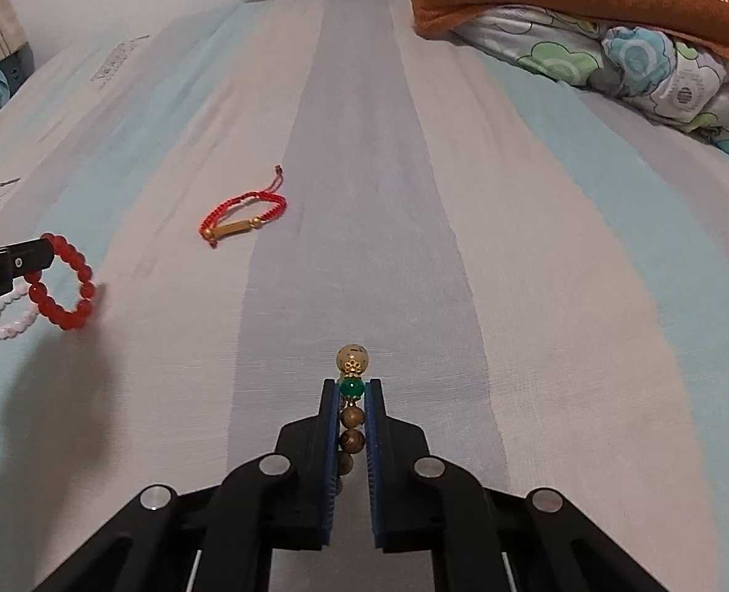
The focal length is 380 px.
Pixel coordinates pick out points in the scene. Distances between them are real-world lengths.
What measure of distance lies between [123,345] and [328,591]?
202 millimetres

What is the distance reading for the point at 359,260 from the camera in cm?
26.5

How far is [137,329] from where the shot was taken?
231 mm

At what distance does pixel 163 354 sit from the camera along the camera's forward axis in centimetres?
22.1

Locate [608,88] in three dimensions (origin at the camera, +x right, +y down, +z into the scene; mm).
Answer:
(441, -372, 504)

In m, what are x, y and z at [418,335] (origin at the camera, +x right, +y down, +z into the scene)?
(0.033, 0.024, 0.230)

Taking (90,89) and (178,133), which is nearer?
(178,133)

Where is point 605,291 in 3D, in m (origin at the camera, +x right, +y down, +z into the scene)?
(0.182, -0.004, 0.246)

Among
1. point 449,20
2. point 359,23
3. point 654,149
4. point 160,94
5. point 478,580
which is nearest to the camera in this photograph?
point 478,580

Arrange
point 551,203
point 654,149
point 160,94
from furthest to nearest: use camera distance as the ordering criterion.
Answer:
point 160,94
point 654,149
point 551,203

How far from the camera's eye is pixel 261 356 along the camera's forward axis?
0.221m

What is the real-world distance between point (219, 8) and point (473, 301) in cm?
108.1

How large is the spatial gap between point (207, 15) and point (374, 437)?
111.2 cm

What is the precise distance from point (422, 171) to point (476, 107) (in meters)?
0.186

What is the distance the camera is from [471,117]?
16.21 inches

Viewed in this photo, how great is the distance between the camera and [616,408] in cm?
19.4

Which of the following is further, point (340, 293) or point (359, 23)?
point (359, 23)

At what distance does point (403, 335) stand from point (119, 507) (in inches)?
8.03

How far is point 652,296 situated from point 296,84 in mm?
506

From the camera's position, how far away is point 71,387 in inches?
7.97

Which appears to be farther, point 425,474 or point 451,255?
point 451,255

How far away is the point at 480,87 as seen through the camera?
47.8cm

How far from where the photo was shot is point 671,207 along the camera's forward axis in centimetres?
31.1
